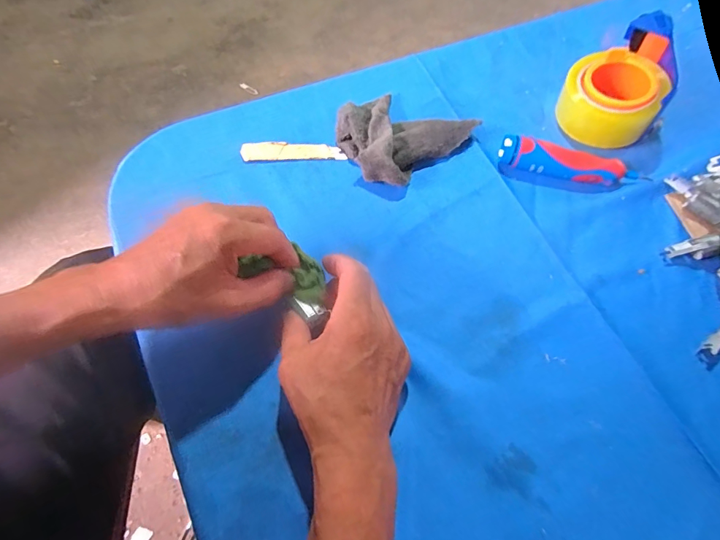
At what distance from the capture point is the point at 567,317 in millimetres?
367

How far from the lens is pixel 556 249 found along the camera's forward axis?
16.01 inches

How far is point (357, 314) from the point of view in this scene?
28.3 centimetres

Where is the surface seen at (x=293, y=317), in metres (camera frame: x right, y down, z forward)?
(-0.053, 0.039, 0.335)

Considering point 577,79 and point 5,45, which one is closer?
point 577,79

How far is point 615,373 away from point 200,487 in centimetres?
33.5

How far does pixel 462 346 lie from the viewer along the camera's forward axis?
0.353 meters

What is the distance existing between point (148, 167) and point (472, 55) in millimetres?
417

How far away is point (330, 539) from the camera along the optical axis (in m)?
0.237

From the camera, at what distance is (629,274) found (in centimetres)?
39.1

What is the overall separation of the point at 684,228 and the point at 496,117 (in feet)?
0.756

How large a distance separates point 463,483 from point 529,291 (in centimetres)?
17.7

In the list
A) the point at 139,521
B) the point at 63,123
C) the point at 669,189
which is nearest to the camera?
the point at 669,189

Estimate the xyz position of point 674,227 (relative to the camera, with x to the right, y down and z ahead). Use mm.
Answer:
(323, -44, 425)

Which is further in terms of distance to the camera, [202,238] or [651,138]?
[651,138]

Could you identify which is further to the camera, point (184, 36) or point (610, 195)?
point (184, 36)

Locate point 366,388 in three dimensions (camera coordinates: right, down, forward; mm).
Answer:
(5, 79, 276)

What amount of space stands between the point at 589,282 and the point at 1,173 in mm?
1572

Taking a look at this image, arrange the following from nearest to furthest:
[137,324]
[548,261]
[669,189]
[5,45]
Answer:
1. [137,324]
2. [548,261]
3. [669,189]
4. [5,45]

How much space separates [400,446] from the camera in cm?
31.1

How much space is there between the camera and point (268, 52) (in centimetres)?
151.6

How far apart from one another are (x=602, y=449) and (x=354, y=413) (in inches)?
7.87

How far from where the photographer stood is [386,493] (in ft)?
0.864
